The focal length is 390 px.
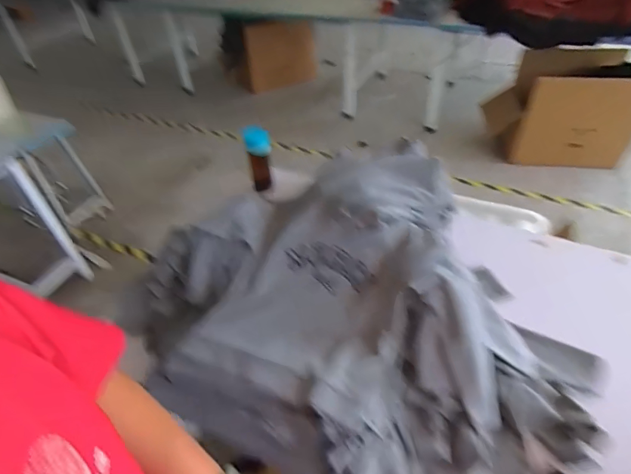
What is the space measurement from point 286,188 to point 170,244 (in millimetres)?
596

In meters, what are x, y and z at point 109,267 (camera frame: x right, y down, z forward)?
(-1.168, 0.174, 2.221)

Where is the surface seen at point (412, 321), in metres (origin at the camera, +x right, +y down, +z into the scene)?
(0.177, 0.154, 0.722)

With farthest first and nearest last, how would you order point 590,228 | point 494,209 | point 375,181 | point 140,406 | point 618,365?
point 590,228
point 494,209
point 618,365
point 375,181
point 140,406

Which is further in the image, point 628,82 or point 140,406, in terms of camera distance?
point 628,82

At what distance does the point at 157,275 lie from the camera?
0.961 meters

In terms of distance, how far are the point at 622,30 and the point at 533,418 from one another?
7.569ft

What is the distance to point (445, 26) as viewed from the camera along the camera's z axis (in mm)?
2493

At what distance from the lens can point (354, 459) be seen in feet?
2.047

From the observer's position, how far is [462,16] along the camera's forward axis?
2.407 meters

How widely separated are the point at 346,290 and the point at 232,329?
243 mm

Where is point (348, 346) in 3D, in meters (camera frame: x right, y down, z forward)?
(0.059, 0.197, 0.710)

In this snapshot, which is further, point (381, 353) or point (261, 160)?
point (261, 160)

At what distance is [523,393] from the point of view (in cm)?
73.9

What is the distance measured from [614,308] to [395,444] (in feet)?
2.597

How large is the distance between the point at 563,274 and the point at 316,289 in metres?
0.735

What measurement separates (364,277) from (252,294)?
0.240 meters

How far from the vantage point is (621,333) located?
105.7 cm

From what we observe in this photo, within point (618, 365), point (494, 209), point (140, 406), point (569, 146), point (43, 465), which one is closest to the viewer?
point (43, 465)

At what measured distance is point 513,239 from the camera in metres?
1.130

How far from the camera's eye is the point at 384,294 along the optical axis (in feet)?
2.495

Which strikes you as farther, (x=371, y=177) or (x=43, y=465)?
(x=371, y=177)

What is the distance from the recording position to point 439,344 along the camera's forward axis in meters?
0.712
